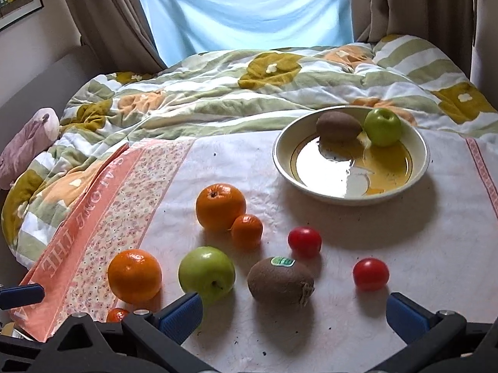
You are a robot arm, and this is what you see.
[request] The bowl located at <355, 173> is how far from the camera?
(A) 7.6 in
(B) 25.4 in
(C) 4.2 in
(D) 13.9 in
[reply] D
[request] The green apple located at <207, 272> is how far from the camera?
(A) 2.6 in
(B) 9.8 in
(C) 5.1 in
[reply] B
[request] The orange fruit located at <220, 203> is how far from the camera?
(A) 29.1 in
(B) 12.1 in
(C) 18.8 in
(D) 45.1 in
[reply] B
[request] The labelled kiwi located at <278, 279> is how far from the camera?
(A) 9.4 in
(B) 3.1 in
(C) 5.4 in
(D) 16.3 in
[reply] A
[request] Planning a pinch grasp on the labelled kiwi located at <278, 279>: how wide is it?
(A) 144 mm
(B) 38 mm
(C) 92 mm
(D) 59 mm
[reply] D
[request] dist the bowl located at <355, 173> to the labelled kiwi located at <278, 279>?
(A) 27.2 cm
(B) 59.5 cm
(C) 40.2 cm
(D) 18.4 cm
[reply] D
